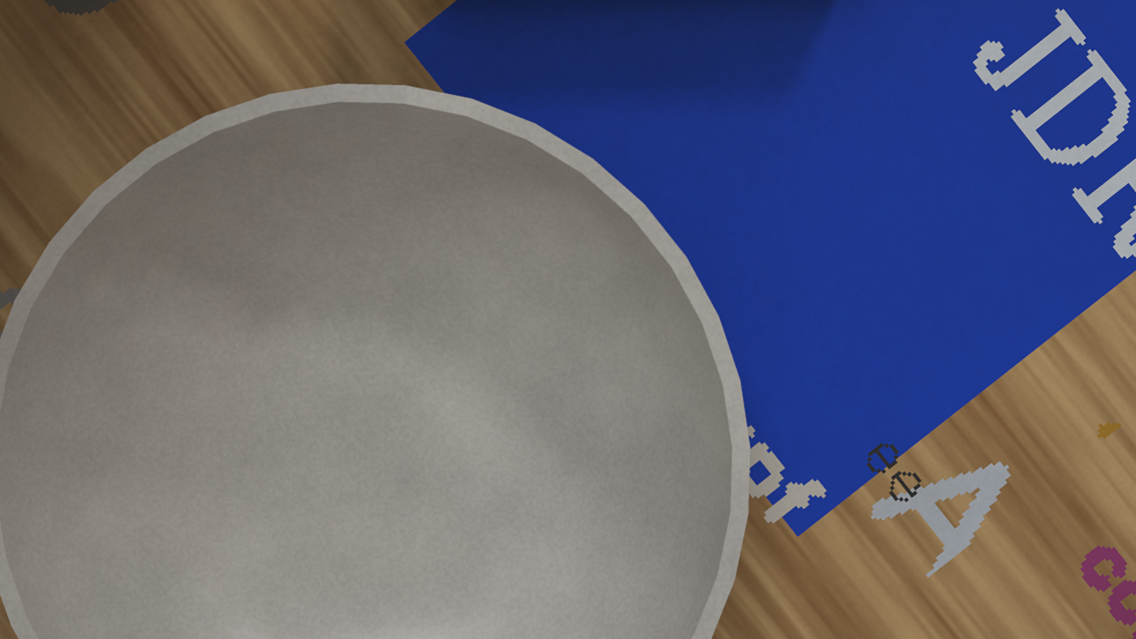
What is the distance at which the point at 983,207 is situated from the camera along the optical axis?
245mm

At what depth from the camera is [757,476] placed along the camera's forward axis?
9.72 inches

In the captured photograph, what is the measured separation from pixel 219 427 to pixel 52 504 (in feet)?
0.109

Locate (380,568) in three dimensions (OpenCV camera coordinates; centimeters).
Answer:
(-3.6, 4.8, 24.3)

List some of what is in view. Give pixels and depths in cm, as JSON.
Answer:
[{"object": "bowl", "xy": [367, 391], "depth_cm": 24.2}]

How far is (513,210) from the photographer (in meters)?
0.230

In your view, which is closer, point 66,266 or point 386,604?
point 66,266

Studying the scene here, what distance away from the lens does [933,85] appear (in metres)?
0.245

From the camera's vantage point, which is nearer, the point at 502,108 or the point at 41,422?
the point at 41,422

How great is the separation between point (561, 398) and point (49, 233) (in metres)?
0.104

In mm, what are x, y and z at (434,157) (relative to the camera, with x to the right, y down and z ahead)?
(-24, -29, 225)

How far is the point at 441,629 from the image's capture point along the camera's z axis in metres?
0.243

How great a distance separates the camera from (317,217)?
0.235m

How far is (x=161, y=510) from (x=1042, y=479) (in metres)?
0.169

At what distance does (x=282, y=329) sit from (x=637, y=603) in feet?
0.276

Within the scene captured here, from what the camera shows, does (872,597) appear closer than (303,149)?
No

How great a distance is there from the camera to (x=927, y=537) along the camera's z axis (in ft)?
0.811

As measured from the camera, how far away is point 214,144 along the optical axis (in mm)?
214
